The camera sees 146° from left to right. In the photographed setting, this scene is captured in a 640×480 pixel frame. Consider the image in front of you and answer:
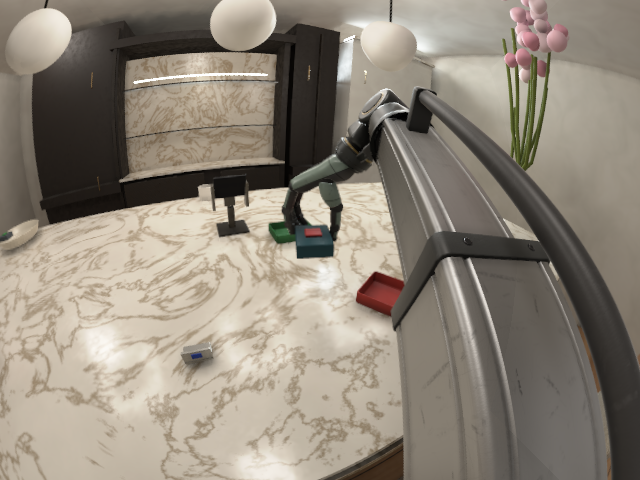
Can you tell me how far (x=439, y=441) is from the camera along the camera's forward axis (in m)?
0.068

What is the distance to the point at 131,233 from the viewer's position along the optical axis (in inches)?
39.39

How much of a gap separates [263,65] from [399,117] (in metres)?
2.781

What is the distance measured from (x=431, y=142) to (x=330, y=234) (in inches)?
9.80

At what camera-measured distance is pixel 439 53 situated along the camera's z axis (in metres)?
2.570

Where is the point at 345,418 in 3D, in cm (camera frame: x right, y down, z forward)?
(4.9, 34.0, 39.4)

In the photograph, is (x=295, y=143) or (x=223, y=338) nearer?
(x=223, y=338)

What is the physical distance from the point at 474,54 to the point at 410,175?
3.675 metres

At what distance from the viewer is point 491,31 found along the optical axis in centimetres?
144.5

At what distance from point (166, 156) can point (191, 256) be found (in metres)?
2.026

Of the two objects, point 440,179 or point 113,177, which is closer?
point 440,179

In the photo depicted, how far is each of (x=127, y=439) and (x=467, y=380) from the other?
0.565 metres

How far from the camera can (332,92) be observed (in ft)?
8.266

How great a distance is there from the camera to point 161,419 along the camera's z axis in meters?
0.330

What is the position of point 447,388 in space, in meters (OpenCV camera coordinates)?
(0.048, 0.056, 0.075)

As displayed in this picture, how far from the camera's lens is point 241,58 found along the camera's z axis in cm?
211.9

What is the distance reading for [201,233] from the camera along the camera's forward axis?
3.442ft

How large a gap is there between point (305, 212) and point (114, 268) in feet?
3.192

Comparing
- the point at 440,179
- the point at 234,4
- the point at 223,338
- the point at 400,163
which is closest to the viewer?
the point at 440,179

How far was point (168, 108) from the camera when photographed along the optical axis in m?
2.026

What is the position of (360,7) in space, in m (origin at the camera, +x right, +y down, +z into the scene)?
(0.394, -2.264, 1.684)

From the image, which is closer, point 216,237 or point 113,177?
point 216,237

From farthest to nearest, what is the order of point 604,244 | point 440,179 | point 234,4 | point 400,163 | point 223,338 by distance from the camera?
point 604,244 > point 234,4 > point 223,338 > point 400,163 > point 440,179
